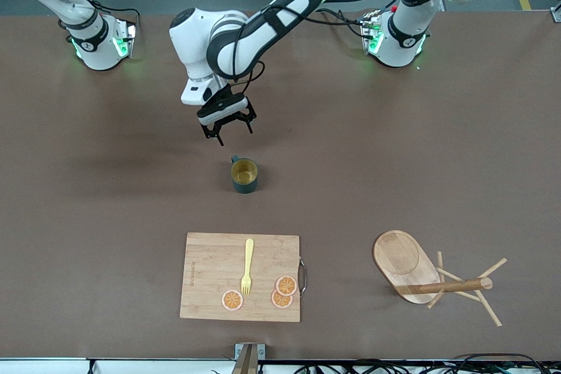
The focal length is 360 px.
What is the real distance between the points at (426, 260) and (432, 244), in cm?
5.7
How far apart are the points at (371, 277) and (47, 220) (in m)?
0.98
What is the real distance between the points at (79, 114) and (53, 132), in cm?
10.4
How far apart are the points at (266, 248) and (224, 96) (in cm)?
45.5
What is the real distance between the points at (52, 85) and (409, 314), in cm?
136.0
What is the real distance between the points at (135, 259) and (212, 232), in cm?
23.8
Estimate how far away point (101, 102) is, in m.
1.24
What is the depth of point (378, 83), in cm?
125.7
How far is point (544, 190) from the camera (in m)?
1.10
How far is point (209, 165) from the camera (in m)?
1.16
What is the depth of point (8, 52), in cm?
133.0
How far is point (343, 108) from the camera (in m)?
1.23
